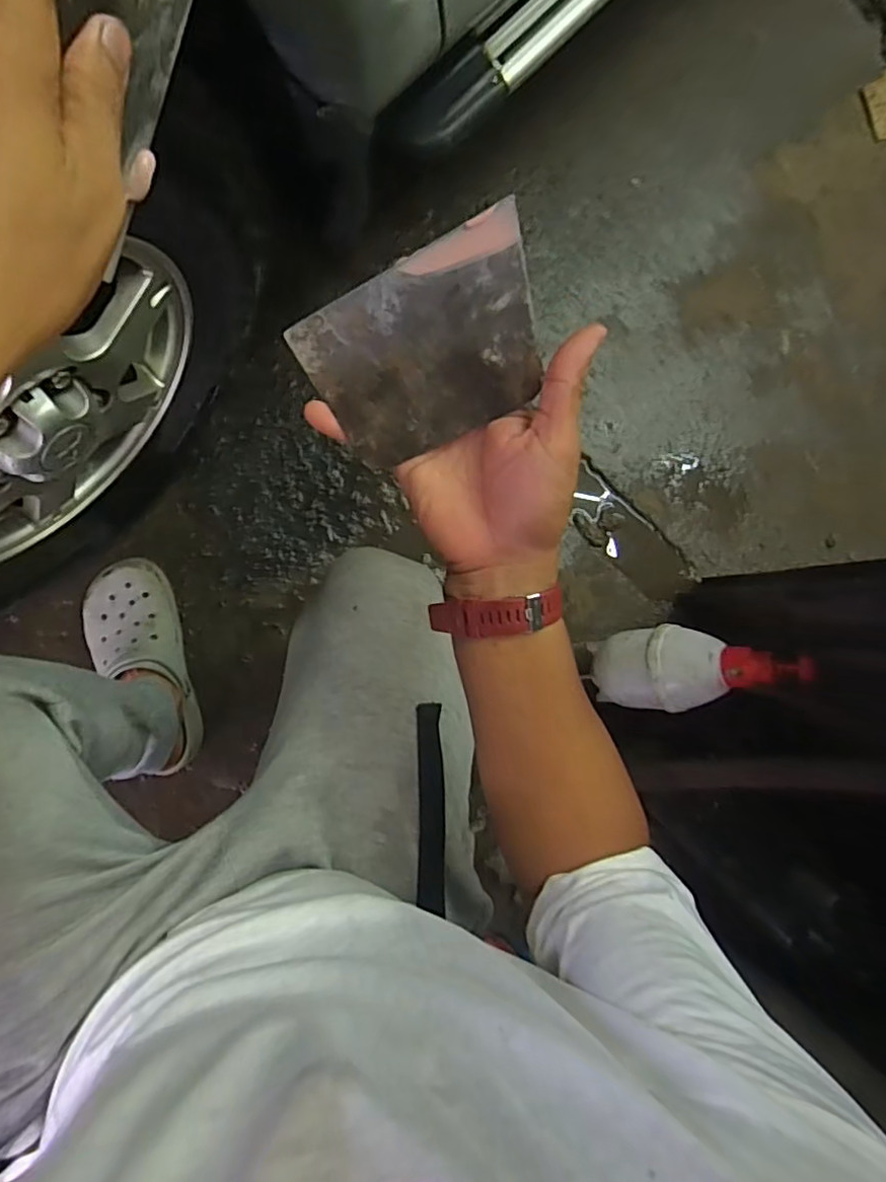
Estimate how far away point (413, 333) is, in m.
0.342
